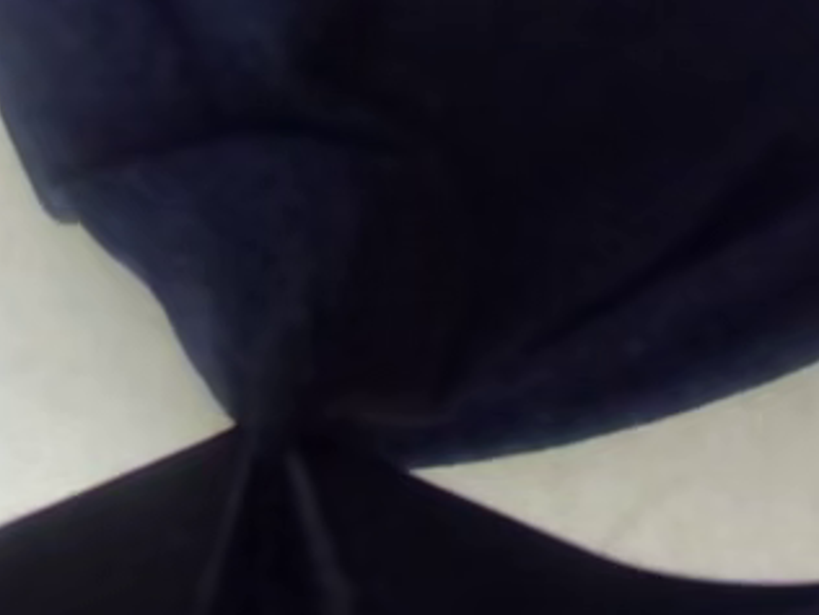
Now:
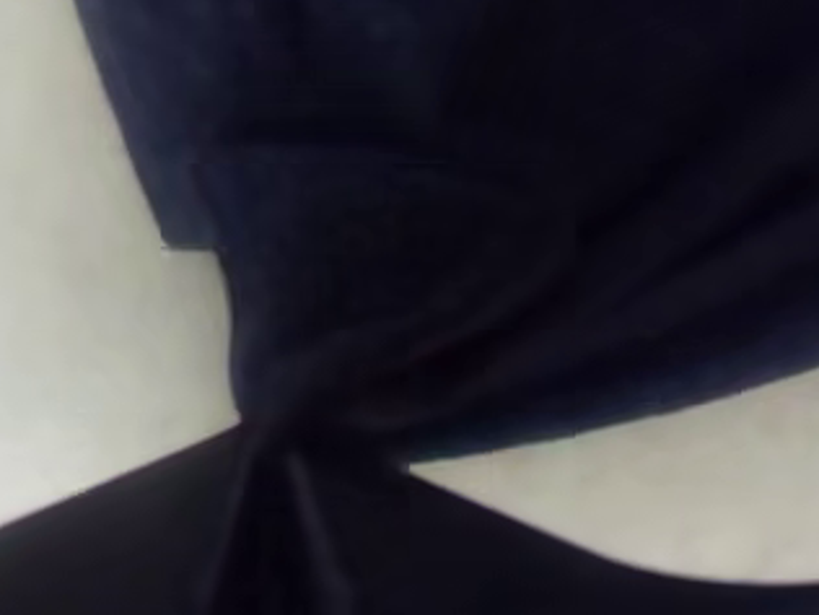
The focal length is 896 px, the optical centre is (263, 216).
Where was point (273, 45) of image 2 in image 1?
[138, 9]
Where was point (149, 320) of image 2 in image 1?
[17, 273]
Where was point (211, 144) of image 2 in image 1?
[76, 104]
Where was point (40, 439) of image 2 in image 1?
out of view
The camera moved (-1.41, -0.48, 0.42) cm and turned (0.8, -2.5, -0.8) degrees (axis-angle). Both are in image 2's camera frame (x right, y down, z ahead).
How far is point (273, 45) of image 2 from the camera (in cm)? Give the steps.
In image 1: (138, 9)
Lens distortion: small
With the camera's turn undone = (138, 9) rotated by (-0.8, 2.5, 0.8) degrees = (181, 22)
Shift in x = 181 - 273 = -92 px
Pixels from centre = 181 - 263 = -82 px
Depth = (focal length · move right - pixels from centre · move ahead) / shift = (896 · (-1.41) - (-82) · 0.42) / (-92) = (-1263.36 - (-34.44)) / (-92) = -1228.92 / (-92) = 13.4 cm
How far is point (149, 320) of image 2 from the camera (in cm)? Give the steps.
In image 1: (17, 273)
Lens distortion: small
With the camera's turn undone = (17, 273) rotated by (-0.8, 2.5, 0.8) degrees = (58, 282)
Shift in x = 58 - 149 = -91 px
Pixels from centre = 58 - 263 = -205 px
Depth = (focal length · move right - pixels from centre · move ahead) / shift = (896 · (-1.41) - (-205) · 0.42) / (-91) = (-1263.36 - (-86.1)) / (-91) = -1177.26 / (-91) = 12.9 cm
